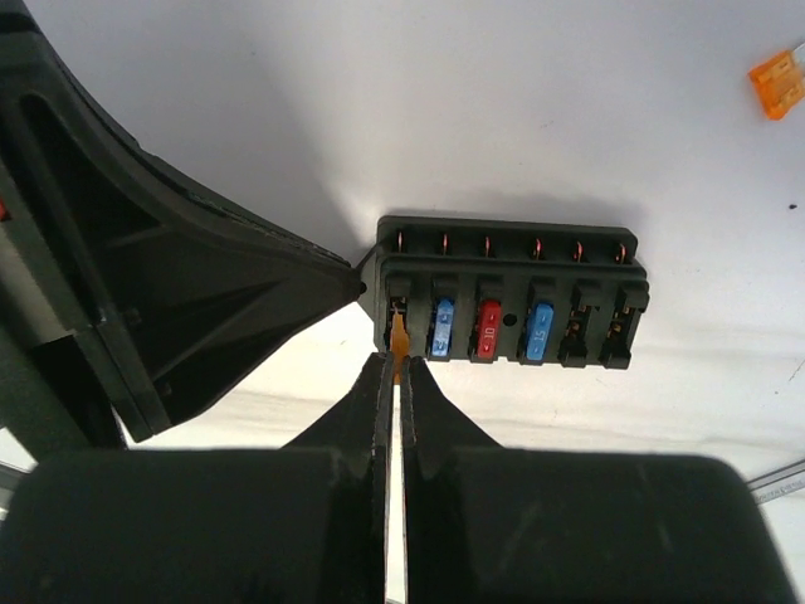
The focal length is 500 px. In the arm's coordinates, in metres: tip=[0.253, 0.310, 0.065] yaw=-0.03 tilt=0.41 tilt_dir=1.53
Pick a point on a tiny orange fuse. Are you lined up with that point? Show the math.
Tiny orange fuse: at (777, 81)
Where the gripper would land: (389, 325)
Gap right in the image ≈ 0.130 m
Gap up in the image ≈ 0.076 m
Image right, in the arm's axes = (cos(yaw), sin(yaw)) = (cos(-0.03), sin(-0.03)) = (1.000, -0.030)
Image up, in the arm's axes = (-sin(yaw), cos(yaw)) = (0.030, 1.000)
Move = gap right * image right + gap up * image up = 0.130 * (1.000, -0.030) + 0.076 * (0.030, 1.000) = (0.132, 0.072) m
New position = tip + move = (0.253, 0.310) + (0.132, 0.072) = (0.385, 0.382) m
Distance to move = sqrt(0.132^2 + 0.072^2) = 0.150 m
Lined up (within 0.02 m)? 0.150 >= 0.02, so no
